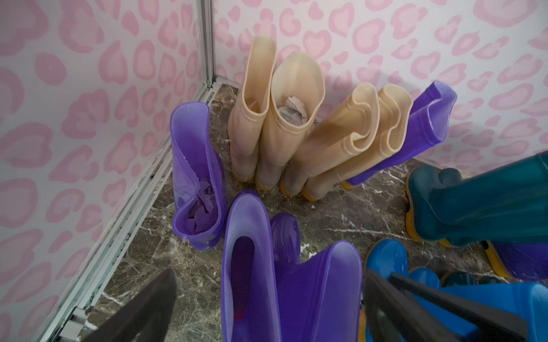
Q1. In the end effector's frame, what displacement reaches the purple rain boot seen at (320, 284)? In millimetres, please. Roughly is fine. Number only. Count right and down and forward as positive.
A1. 50, 82, 53

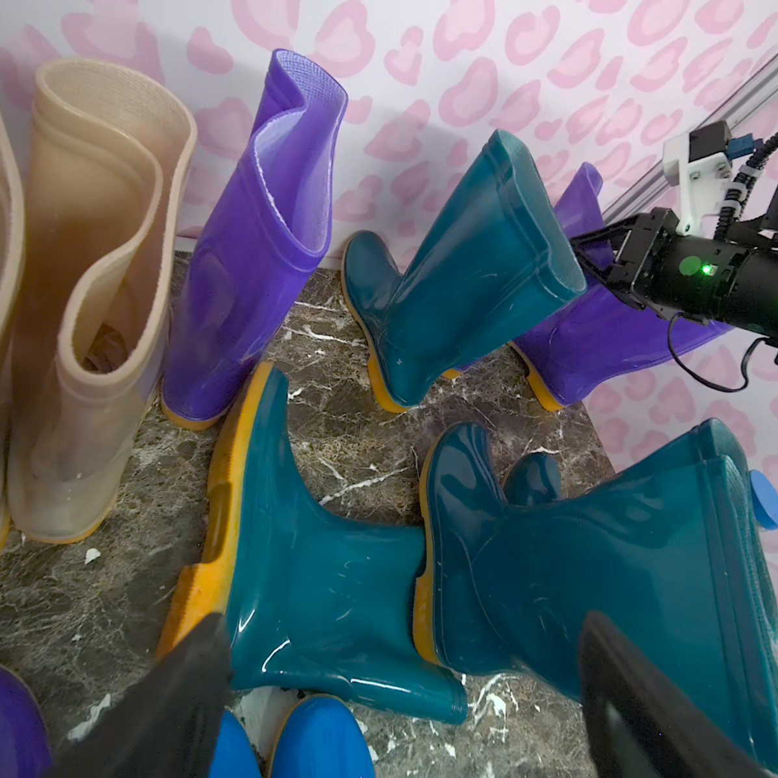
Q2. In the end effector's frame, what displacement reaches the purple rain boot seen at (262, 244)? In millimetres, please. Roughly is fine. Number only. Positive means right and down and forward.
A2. -67, -51, 154

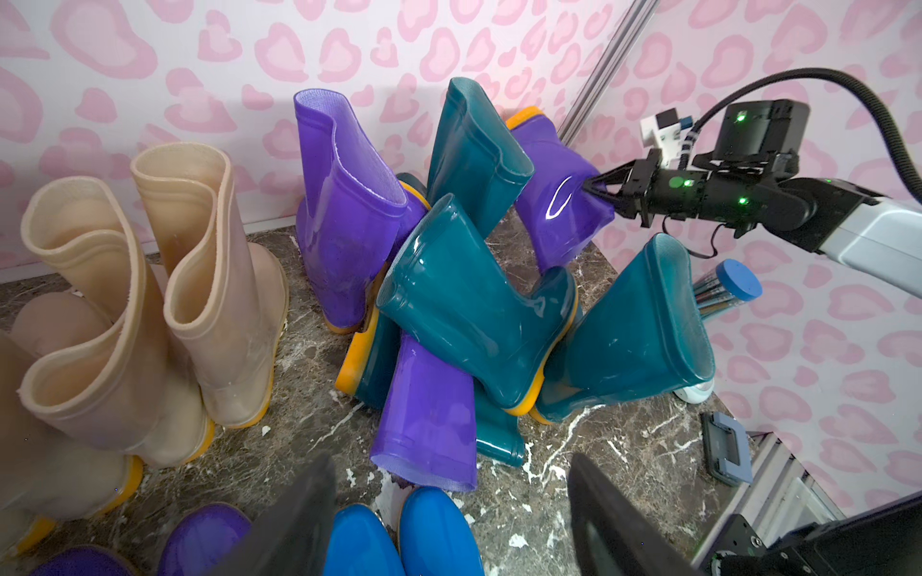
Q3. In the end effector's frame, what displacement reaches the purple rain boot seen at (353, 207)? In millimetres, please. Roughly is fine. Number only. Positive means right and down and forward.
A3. -86, -17, 226

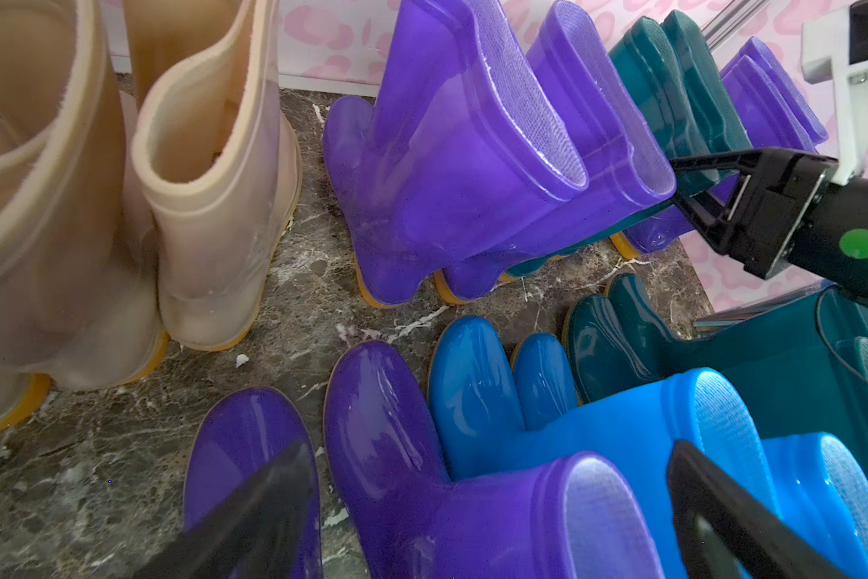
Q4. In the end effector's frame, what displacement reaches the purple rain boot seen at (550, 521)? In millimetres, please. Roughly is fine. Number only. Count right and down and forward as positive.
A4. 21, 40, 7

